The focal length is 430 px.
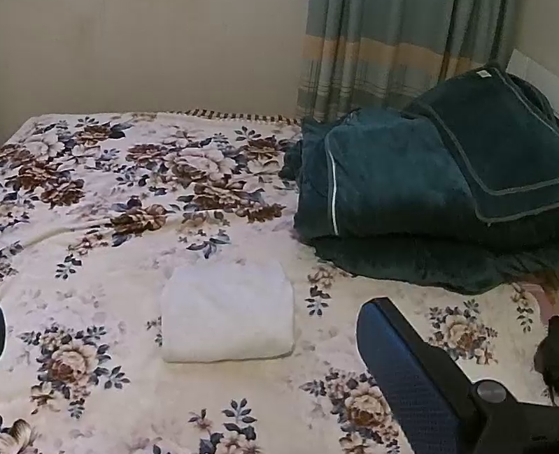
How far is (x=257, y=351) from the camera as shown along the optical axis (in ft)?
2.278

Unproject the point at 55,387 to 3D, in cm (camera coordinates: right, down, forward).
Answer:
(-33.4, 26.8, 58.3)

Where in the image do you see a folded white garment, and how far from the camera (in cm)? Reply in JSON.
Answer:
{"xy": [228, 322], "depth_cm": 70.6}

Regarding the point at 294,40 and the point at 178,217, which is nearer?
the point at 178,217

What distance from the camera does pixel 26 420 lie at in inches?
20.65

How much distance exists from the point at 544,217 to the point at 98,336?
861mm

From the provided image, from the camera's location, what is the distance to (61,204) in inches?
36.81

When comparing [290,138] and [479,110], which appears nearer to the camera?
[479,110]

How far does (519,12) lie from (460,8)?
0.260 meters

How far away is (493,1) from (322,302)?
3.982 feet

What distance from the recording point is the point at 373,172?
0.878 meters

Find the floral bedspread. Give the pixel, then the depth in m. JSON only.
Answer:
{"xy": [105, 231], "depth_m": 0.886}

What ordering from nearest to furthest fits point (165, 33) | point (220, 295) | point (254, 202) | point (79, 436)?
point (79, 436) → point (220, 295) → point (254, 202) → point (165, 33)

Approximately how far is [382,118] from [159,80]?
877mm

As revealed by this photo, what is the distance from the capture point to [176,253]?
0.873m

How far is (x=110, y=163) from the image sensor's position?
3.597 feet

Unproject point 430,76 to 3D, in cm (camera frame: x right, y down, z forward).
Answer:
(57.3, -51.7, 144.0)

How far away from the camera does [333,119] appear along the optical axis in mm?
1523

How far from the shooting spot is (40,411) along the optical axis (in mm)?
543
